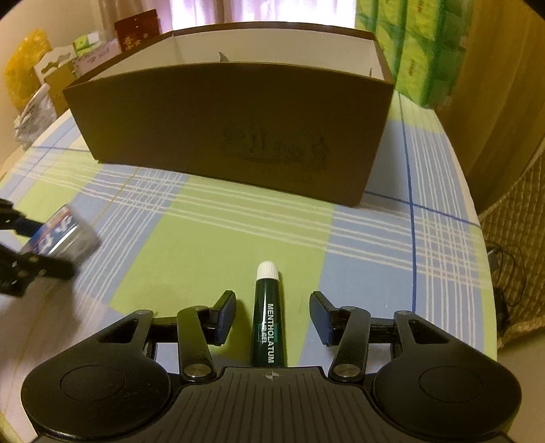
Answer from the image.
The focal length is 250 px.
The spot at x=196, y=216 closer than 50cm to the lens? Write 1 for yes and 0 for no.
1
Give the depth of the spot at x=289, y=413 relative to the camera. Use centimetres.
4.3cm
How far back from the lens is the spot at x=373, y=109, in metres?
0.140m
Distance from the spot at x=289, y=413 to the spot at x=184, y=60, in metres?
0.504m
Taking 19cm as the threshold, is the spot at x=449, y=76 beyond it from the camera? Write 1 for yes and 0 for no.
1
